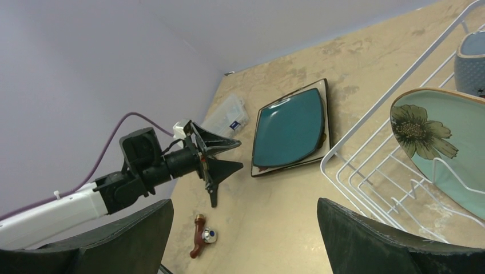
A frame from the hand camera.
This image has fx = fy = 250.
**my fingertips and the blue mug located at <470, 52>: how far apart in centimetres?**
33.9 cm.

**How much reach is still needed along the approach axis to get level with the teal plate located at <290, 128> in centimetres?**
35.4 cm.

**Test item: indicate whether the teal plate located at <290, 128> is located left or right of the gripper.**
Right.

